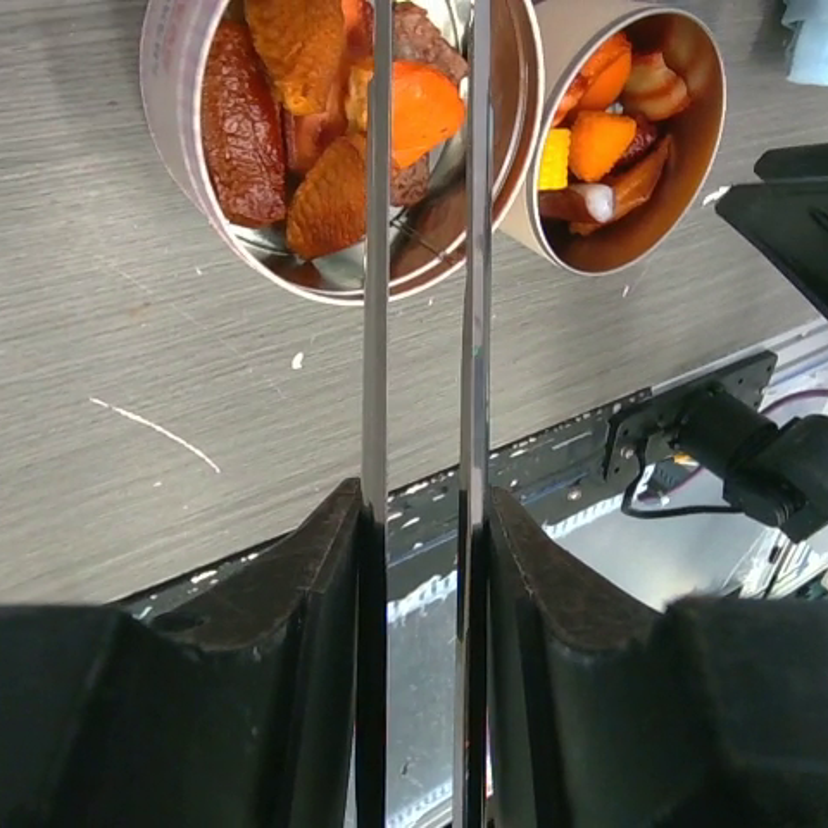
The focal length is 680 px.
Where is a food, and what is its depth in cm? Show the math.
Pixel: (297, 33)
Opposite edges: (261, 57), (342, 57)
Apparent size = 342 - 261 = 81 px
Physical size ~ 2.7 cm
Distance from the camera = focal length * physical size / apparent size = 680 * 2.7 / 81 = 22.7 cm
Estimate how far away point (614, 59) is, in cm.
30.5
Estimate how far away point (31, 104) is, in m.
0.23
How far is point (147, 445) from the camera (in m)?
0.32
